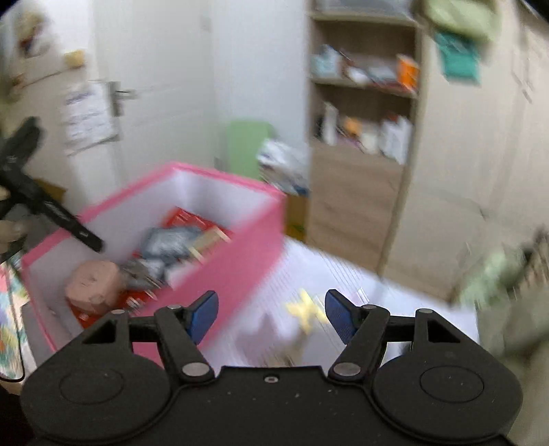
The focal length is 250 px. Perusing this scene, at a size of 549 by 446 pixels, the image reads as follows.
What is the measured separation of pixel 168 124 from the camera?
137.9 cm

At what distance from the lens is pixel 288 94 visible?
4.405 ft

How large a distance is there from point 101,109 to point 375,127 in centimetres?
132.9

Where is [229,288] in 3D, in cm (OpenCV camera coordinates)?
(-4.3, 5.0, 26.3)

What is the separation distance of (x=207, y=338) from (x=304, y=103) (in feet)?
4.643

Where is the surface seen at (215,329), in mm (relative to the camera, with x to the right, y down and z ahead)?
(-60, 98, 265)

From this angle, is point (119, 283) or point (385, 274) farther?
point (385, 274)

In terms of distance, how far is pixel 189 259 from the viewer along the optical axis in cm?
32.9

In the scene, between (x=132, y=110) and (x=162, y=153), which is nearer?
(x=132, y=110)

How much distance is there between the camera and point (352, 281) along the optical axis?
328 millimetres

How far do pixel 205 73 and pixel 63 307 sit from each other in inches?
66.46

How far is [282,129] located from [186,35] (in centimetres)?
90.8

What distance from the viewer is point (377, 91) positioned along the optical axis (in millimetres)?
980

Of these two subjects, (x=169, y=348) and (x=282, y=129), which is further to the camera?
(x=282, y=129)

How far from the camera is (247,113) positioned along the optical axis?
1578 mm

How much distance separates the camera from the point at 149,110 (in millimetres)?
1219

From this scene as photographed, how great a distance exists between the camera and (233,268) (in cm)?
25.7

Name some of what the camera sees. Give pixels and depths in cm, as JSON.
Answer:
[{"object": "pink round case", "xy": [94, 286], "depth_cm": 24.1}]
